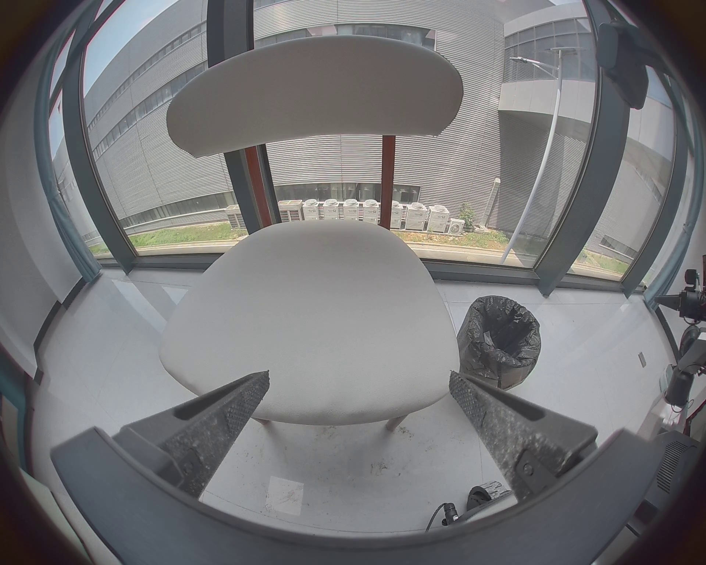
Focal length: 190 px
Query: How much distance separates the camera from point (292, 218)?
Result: around 83.5 cm
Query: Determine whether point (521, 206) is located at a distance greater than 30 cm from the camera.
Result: yes
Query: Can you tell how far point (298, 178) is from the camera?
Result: around 69.4 cm
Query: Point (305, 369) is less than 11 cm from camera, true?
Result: no
